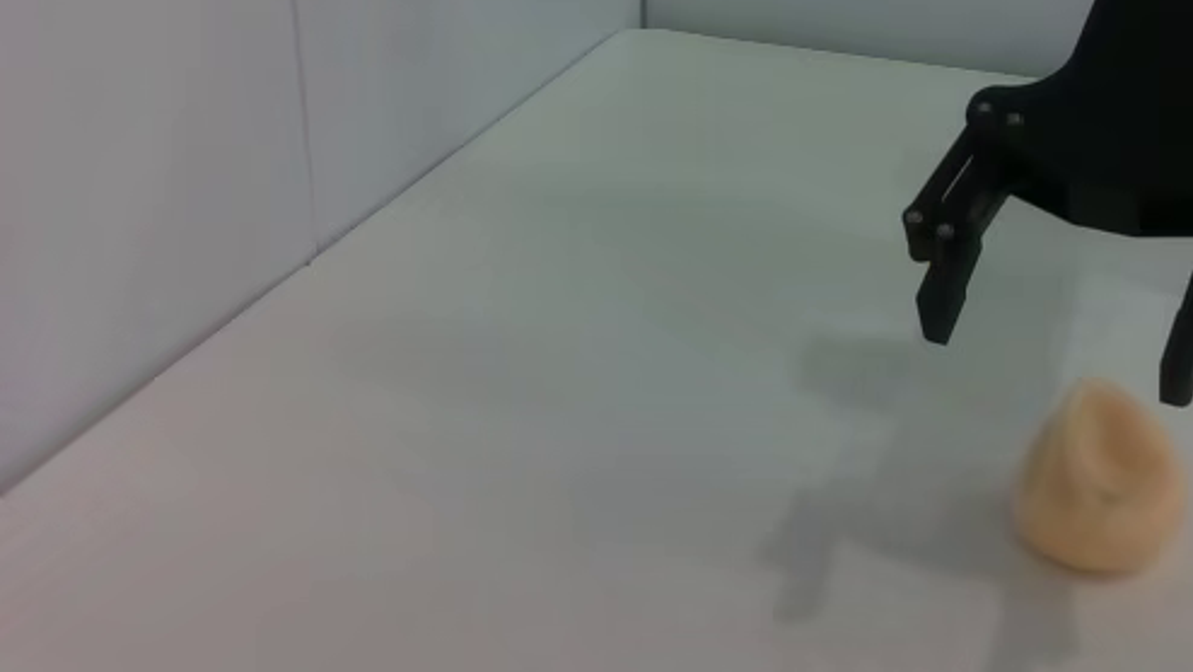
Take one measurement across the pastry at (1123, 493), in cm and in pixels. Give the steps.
Physical span ~ 5.4 cm
Endpoints: (1032, 448), (1181, 522)
Apparent span = sqrt((1181 - 1032)**2 + (522 - 448)**2) = 166 px
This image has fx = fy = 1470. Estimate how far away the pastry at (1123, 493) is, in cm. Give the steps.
Distance = focal length * physical span / apparent span = 1470 * 5.4 / 166 = 47.8 cm
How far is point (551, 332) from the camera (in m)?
0.612
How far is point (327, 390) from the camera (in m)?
0.566
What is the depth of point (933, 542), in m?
0.503
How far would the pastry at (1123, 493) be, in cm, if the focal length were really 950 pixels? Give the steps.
Distance = focal length * physical span / apparent span = 950 * 5.4 / 166 = 30.9 cm
